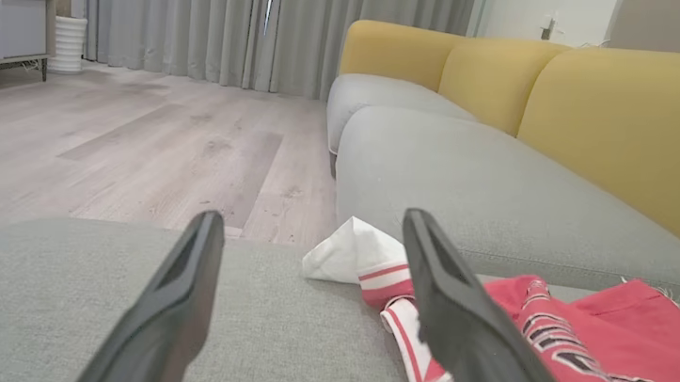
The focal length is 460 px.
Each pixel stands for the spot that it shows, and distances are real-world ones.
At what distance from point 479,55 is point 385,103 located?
753 mm

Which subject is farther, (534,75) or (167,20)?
(167,20)

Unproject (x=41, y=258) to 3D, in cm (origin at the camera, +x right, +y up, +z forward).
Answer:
(-24.7, -5.6, 36.2)

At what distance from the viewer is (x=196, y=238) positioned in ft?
0.300

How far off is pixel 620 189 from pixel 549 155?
0.375m

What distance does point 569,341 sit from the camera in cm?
27.7

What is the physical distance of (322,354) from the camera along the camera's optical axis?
0.301 metres

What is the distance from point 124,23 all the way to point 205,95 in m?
1.093

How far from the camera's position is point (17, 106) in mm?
1998

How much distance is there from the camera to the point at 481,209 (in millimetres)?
724

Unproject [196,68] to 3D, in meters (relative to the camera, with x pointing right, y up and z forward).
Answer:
(-1.149, 0.983, 3.593)

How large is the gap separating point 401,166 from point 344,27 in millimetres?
2906

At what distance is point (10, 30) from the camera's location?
2160mm

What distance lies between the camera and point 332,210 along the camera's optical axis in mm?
1571

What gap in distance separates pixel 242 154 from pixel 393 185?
4.123 feet

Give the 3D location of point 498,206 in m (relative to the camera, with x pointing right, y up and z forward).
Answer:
(0.250, -0.024, 0.748)

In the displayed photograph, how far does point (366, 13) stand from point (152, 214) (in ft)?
9.100

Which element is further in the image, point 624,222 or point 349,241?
point 624,222

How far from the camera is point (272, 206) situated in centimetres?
149.9

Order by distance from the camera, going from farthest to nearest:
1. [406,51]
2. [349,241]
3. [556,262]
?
[406,51], [556,262], [349,241]

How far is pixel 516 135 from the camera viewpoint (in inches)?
68.33

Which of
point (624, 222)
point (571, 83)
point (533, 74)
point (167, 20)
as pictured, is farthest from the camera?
point (167, 20)

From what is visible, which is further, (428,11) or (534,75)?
(428,11)
